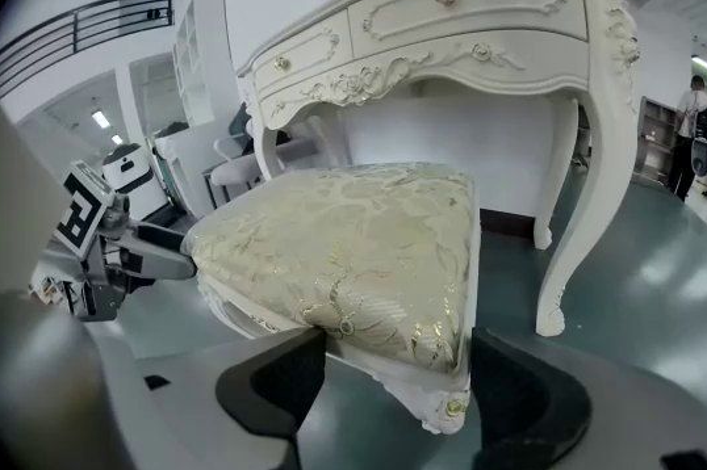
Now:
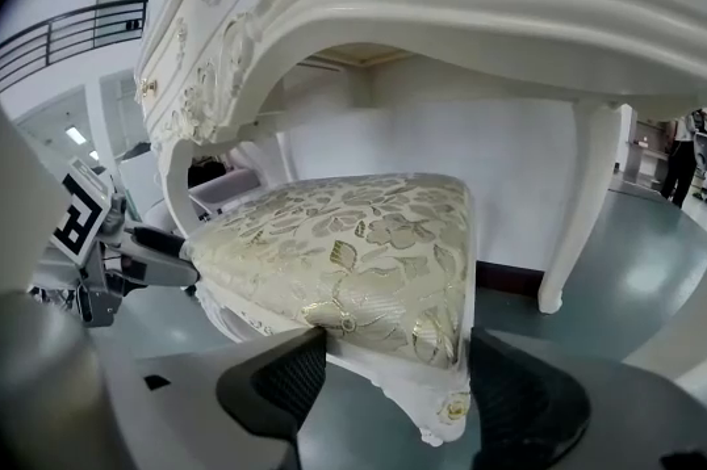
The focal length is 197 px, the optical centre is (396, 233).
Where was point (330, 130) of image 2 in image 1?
[383, 111]
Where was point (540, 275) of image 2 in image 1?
[535, 219]
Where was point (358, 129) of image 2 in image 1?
[405, 111]
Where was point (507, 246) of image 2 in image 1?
[510, 196]
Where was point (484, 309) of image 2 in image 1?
[493, 243]
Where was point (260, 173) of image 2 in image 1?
[320, 142]
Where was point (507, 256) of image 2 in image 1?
[510, 205]
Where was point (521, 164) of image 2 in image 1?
[517, 137]
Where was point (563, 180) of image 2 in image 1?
[546, 148]
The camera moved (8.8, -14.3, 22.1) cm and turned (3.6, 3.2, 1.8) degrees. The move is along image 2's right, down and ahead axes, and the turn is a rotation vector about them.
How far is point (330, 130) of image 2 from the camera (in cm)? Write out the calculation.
In image 1: (383, 111)
Lens distortion: too large to triangulate
Estimated depth ~ 54.2 cm
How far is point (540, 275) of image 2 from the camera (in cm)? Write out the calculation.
In image 1: (535, 219)
Lens distortion: too large to triangulate
Estimated depth ~ 48.4 cm
